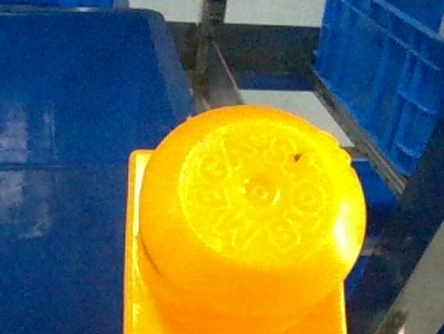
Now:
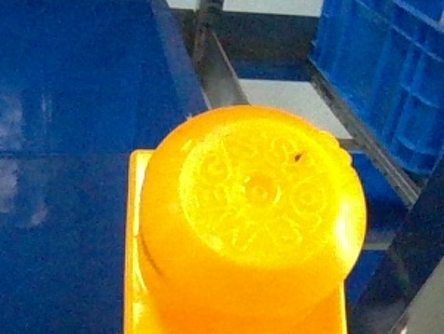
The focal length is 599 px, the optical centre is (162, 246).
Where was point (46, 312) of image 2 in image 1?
[48, 318]
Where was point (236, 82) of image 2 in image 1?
[238, 91]
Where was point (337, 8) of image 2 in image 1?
[336, 18]
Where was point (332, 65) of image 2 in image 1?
[333, 74]
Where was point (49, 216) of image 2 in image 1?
[52, 225]
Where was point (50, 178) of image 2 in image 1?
[54, 188]
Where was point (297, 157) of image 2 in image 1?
moved
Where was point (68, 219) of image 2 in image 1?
[71, 228]
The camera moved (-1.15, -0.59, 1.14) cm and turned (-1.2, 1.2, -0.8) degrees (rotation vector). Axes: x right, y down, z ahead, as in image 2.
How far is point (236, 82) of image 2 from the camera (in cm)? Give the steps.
In image 1: (238, 91)
Lens distortion: small
With the camera's turn undone = (238, 91) rotated by (1.2, -1.2, 0.8) degrees = (228, 79)
Shift in x = 228 - 236 = -8 px, too small to triangulate
Depth by eye ~ 78.5 cm
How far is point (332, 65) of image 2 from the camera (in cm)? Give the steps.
In image 1: (333, 74)
Lens distortion: small
With the camera's turn undone = (333, 74) rotated by (1.2, -1.2, 0.8) degrees = (323, 64)
Shift in x = 323 - 332 = -9 px, too small to triangulate
Depth by eye ~ 93.6 cm
